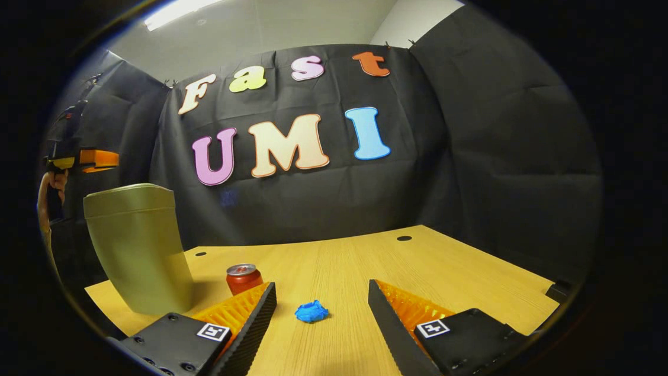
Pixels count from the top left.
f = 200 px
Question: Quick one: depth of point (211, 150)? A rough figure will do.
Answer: 82 centimeters

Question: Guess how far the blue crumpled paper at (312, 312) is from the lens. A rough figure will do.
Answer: 21 centimeters

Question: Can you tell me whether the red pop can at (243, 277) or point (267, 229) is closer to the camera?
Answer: the red pop can at (243, 277)

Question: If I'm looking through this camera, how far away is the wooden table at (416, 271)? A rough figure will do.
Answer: 36 centimeters

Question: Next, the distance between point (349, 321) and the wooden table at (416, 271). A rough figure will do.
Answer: 21 centimeters

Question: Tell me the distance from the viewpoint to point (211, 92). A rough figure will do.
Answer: 88 centimeters

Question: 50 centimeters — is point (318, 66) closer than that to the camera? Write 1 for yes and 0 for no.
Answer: 0

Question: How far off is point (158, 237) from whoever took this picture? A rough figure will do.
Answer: 21 centimeters

